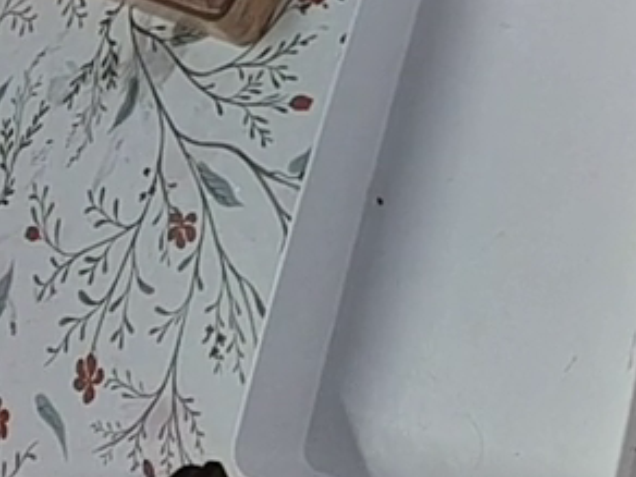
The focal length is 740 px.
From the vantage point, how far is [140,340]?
0.283 metres

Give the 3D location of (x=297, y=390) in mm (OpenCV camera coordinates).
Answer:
(-7, 48, 232)

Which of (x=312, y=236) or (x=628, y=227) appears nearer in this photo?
(x=628, y=227)

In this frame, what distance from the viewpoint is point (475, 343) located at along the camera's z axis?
21.9 centimetres

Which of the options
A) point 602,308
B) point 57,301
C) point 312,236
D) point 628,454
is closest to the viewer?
point 628,454

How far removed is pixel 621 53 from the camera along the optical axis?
0.215 metres

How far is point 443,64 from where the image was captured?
9.69 inches

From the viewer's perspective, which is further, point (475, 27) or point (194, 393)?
point (194, 393)

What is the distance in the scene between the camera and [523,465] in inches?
7.99

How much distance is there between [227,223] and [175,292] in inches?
1.33

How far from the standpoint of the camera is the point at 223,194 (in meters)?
0.280

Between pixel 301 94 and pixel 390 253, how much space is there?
74 mm

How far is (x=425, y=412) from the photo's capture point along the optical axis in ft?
0.727

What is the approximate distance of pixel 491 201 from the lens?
0.743 feet

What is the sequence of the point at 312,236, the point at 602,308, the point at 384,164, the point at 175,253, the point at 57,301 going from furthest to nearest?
1. the point at 57,301
2. the point at 175,253
3. the point at 384,164
4. the point at 312,236
5. the point at 602,308

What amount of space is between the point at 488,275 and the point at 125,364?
0.481 ft

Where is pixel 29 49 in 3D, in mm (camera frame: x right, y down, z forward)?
(-157, -94, 370)

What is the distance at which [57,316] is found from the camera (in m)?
0.309

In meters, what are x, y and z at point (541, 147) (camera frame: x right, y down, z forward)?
(0.069, -0.028, 0.222)

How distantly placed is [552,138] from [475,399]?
3.31 inches

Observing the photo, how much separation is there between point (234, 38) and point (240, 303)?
0.335 feet

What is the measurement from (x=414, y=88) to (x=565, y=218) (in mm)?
71

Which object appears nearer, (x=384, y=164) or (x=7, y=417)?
(x=384, y=164)
